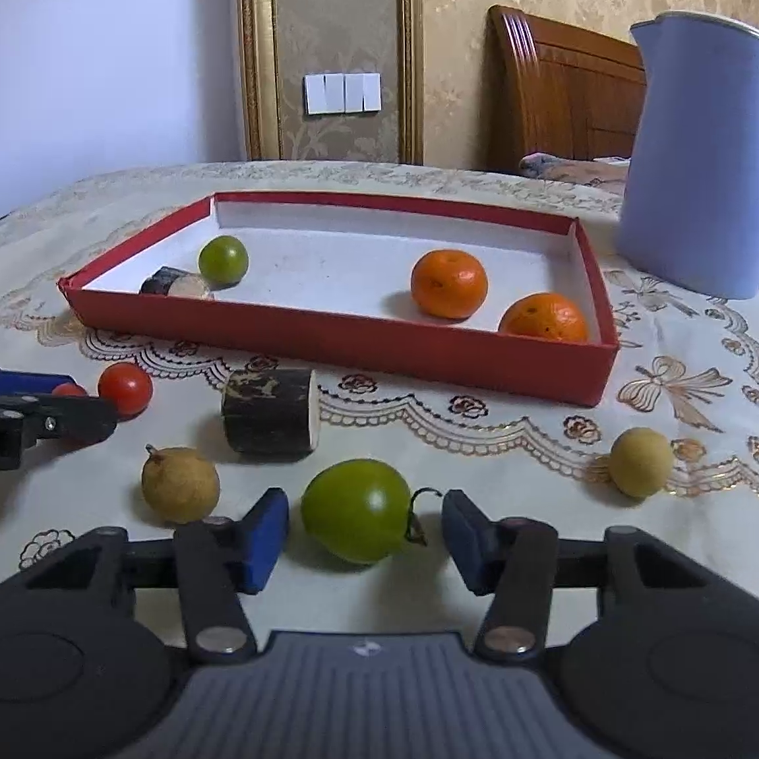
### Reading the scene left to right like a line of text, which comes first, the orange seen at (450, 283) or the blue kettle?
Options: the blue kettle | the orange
the orange

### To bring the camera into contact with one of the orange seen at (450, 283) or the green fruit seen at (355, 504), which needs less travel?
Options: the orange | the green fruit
the green fruit

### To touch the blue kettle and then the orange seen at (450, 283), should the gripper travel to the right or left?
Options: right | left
left

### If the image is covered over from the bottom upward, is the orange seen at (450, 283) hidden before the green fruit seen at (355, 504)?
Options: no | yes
no

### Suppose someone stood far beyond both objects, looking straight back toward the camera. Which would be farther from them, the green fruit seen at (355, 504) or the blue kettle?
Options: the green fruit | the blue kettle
the green fruit

